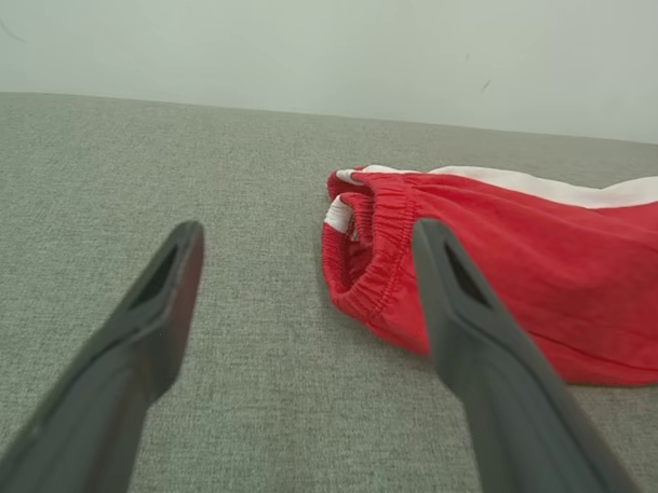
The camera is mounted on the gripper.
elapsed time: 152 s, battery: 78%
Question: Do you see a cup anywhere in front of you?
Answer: No, there is no cup in view.

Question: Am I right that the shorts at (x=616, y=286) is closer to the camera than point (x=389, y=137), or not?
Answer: Yes

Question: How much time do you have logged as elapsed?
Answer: 152 s

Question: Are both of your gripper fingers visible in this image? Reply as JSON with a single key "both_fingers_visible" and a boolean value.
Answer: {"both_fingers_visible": true}

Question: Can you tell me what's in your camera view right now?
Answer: A red garment with an elastic waistband and white trim lies on a grey-green fabric surface in front of a pale wall, with my two gripper fingers in the foreground.

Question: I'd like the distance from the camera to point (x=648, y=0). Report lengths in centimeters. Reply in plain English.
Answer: It's roughly 58.0 cm from the lens.

